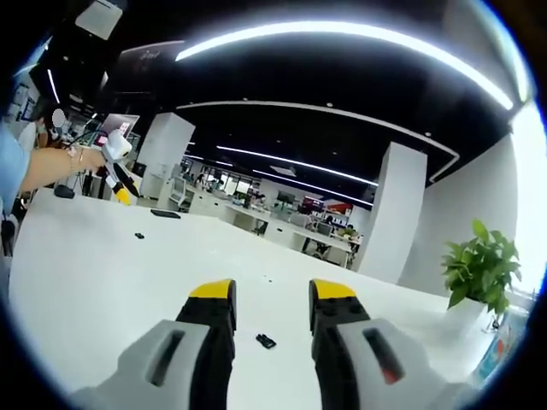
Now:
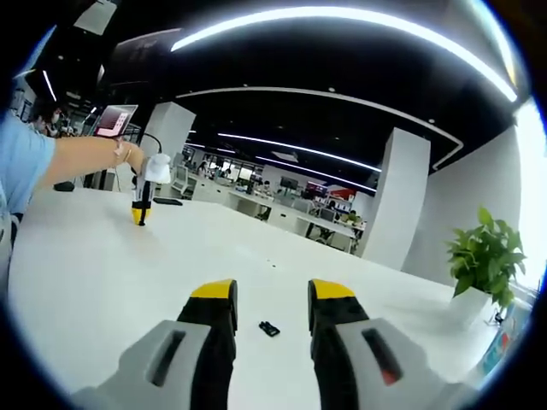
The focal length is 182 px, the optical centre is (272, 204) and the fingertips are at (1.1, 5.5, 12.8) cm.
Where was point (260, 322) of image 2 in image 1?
[257, 335]
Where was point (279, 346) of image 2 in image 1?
[276, 356]
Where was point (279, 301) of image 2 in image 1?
[277, 313]
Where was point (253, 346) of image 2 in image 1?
[251, 356]
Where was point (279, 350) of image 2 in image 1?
[277, 360]
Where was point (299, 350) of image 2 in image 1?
[296, 361]
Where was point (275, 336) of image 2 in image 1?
[271, 348]
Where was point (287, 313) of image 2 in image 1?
[285, 325]
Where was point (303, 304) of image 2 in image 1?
[304, 305]
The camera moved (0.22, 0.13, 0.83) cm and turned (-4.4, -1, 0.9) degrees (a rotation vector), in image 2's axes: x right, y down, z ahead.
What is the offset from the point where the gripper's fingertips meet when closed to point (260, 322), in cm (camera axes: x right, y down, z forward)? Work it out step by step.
In image 1: (257, 335)
Lens distortion: too large to triangulate
Depth ~ 24.7 cm
Right of the camera ~ -1.9 cm
Down from the camera ~ 19.0 cm
Offset = (right, down, depth) - fingertips = (-1.9, 19.0, 24.7) - (1.1, 5.5, 12.8) = (-3.0, 13.5, 11.9) cm
Would the fingertips close on that exact spot? no
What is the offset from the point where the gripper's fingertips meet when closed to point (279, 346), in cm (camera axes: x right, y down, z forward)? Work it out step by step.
In image 1: (276, 356)
Lens distortion: too large to triangulate
Depth ~ 20.0 cm
Right of the camera ~ 1.0 cm
Down from the camera ~ 20.2 cm
Offset = (right, down, depth) - fingertips = (1.0, 20.2, 20.0) - (1.1, 5.5, 12.8) = (-0.1, 14.7, 7.2) cm
Would the fingertips close on that exact spot? no
